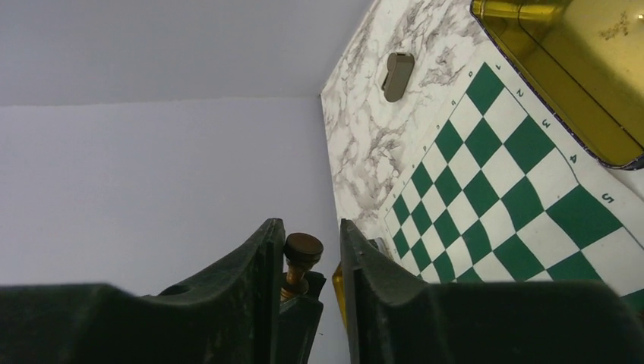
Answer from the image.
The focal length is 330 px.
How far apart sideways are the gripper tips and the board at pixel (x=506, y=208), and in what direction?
7.0 inches right.
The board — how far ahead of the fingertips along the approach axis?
3.9 inches.
